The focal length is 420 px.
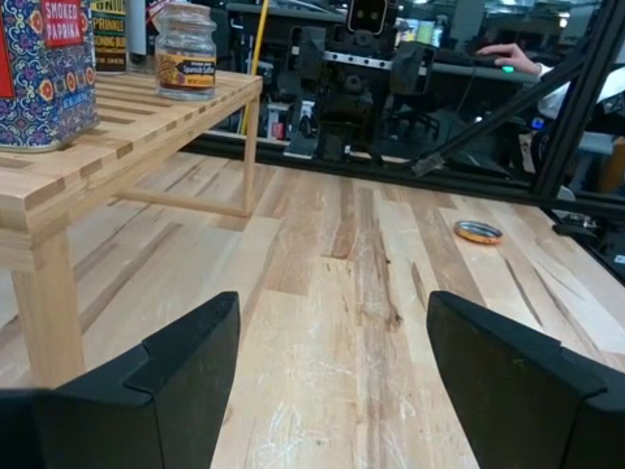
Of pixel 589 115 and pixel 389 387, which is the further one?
pixel 589 115

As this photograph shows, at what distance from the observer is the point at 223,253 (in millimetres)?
447

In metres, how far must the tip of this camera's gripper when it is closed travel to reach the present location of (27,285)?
0.101

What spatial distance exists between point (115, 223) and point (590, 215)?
28.46 inches

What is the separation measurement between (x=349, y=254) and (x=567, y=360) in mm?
418

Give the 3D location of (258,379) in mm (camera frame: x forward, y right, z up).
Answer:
(298, -39, -104)

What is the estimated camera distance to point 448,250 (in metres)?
0.528

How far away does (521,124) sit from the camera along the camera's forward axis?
749 millimetres

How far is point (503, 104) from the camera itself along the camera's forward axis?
2.327 ft

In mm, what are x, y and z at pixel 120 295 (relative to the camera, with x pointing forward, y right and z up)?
(358, -169, -53)

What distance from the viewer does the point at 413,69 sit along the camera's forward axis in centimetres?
52.1

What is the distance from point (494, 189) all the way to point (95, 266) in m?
0.622

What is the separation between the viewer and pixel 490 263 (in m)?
0.513

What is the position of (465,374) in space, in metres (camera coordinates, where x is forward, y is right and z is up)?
(0.086, 0.030, -0.028)

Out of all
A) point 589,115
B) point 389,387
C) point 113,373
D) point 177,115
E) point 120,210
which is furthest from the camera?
point 589,115

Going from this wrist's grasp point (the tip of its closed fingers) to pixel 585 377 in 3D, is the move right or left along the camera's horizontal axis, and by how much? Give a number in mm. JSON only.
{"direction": "right", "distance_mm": 37}

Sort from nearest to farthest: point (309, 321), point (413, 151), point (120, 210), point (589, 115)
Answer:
point (309, 321) → point (120, 210) → point (589, 115) → point (413, 151)

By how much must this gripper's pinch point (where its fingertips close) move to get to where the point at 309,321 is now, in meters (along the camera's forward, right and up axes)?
(0.257, -0.007, -0.055)

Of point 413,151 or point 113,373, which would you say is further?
point 413,151

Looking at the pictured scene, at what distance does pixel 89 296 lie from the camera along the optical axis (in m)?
0.350

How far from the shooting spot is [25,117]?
14.5cm

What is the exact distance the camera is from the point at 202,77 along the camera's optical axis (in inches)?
11.29

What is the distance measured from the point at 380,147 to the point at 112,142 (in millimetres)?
624

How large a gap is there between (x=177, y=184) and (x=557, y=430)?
1.968 feet

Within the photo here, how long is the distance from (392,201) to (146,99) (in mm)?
456

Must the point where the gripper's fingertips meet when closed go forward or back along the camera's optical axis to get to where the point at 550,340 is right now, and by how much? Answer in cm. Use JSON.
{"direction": "back", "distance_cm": 3.5}

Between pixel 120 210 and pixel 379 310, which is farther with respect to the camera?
pixel 120 210
